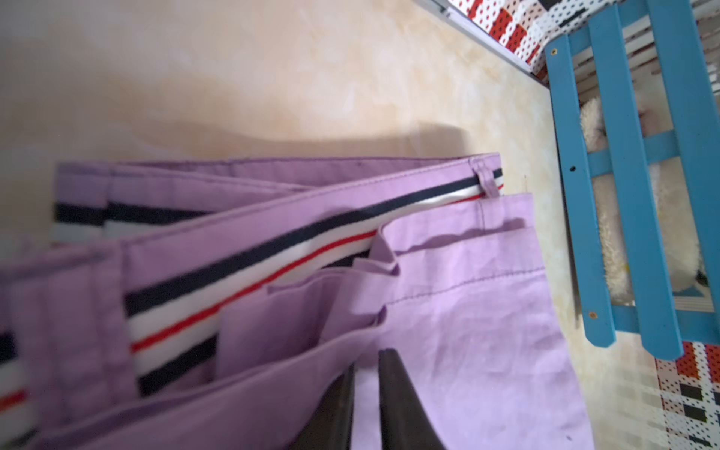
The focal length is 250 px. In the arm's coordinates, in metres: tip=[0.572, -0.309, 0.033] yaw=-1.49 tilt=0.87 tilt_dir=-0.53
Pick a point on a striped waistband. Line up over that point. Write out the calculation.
Striped waistband: at (272, 264)
Spot straight below the gripper: (362, 364)
Error right in the picture ≈ -0.033 m
Error up in the picture ≈ 0.035 m
Picture right, in the arm's axes = (cos(yaw), sin(yaw)) = (cos(-1.49), sin(-1.49)) = (0.081, -0.997)
Picture up, in the arm's axes = (-sin(yaw), cos(yaw)) = (0.997, 0.081)
Move = error right × picture right + error up × picture up = -0.033 × (0.081, -0.997) + 0.035 × (0.997, 0.081) = (0.032, 0.036) m
New position = tip + move = (0.572, -0.309) + (0.032, 0.036) = (0.604, -0.273) m
Length of the move = √(0.032² + 0.036²) = 0.048 m
Lined up before the move (within 0.02 m)? 0.048 ≥ 0.02, so no
